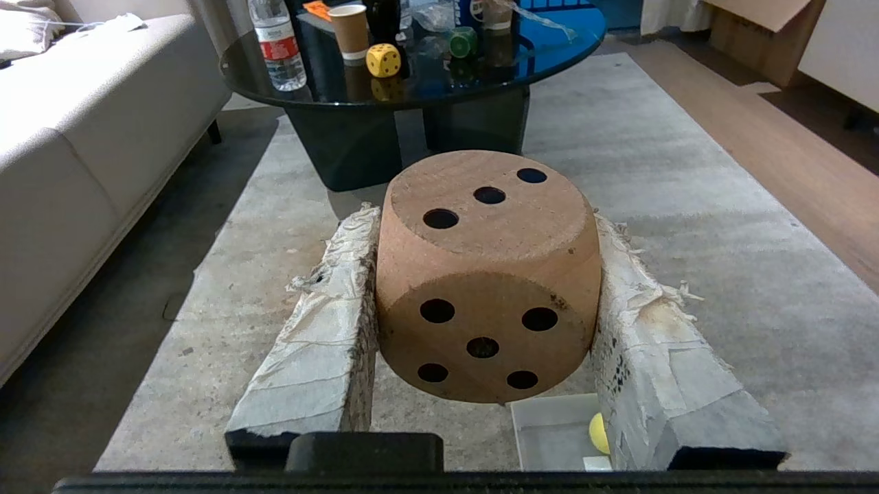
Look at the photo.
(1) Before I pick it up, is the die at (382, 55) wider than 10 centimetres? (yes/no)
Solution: no
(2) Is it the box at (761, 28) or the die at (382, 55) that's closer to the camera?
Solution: the die
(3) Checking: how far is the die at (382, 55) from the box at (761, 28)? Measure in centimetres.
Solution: 164 centimetres
